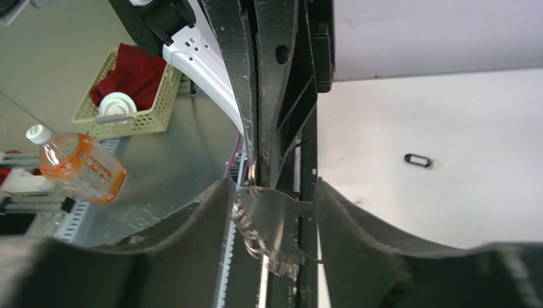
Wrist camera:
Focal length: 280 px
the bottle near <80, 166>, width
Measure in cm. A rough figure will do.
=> 10 centimeters
